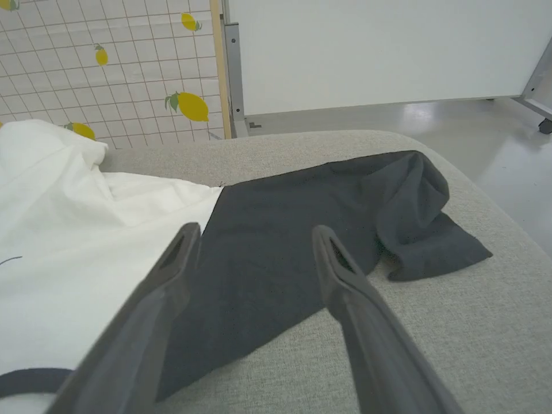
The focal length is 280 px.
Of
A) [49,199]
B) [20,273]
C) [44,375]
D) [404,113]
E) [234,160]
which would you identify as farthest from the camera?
[404,113]

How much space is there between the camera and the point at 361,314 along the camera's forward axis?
2.91 inches

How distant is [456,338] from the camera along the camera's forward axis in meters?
0.194

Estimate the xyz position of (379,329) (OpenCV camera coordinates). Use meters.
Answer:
(0.024, 0.029, 0.069)

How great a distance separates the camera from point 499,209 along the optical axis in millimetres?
319

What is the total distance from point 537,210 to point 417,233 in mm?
825

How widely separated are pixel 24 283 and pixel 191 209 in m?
0.139

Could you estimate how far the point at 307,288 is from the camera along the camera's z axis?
0.214 m

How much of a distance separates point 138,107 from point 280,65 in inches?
18.69

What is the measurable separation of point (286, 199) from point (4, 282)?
0.238 meters

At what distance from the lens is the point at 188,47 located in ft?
2.212

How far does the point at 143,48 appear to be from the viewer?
0.654 meters

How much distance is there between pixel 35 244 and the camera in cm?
21.0

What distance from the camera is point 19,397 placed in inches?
5.61

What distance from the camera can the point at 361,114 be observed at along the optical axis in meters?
1.166

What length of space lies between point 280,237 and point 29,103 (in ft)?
2.822

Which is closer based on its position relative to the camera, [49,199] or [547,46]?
[49,199]

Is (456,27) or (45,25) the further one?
(456,27)

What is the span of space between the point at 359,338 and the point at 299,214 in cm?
19.2

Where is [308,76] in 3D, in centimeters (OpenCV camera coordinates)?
(10.9, -44.3, 96.4)

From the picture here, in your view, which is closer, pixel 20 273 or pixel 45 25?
pixel 20 273

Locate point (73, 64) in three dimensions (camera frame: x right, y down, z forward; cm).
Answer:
(-50.8, -36.0, 64.4)

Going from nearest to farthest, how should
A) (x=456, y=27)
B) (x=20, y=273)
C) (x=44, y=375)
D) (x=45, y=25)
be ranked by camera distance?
1. (x=44, y=375)
2. (x=20, y=273)
3. (x=45, y=25)
4. (x=456, y=27)
